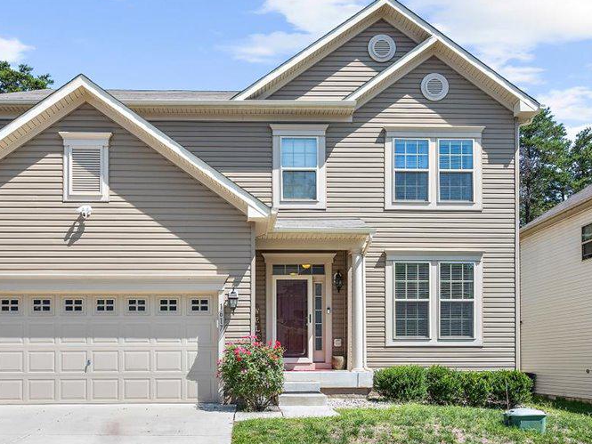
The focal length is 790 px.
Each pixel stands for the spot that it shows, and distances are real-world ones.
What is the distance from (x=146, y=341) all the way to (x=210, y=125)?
5.34 metres

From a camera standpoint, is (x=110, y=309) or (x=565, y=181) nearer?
(x=110, y=309)

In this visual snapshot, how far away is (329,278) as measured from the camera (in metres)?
17.5

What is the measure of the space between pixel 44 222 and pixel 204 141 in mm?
4375

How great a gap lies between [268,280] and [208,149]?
315 cm

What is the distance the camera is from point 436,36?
17486 mm

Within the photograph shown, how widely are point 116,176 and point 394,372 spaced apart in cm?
673

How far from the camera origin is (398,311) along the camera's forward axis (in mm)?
17201

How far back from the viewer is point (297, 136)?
690 inches

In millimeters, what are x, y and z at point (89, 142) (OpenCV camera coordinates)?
(-3760, -1442, 14403)

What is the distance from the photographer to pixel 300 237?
53.5ft

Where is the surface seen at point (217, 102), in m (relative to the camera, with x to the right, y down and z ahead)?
(-1.68, -2.56, 17.07)

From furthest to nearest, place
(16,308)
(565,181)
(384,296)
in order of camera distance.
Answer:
1. (565,181)
2. (384,296)
3. (16,308)

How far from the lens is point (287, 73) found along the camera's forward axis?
17.7 meters

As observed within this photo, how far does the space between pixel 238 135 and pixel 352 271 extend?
3.90m

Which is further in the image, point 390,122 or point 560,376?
point 560,376

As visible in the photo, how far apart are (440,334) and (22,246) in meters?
8.82

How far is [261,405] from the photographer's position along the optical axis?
13.6 meters

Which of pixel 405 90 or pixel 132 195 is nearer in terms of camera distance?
pixel 132 195

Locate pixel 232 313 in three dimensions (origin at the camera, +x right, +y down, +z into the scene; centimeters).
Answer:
(-115, 167, 1441)

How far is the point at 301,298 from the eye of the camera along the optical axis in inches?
689

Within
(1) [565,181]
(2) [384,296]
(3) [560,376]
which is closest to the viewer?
(2) [384,296]

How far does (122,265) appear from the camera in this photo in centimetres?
1430
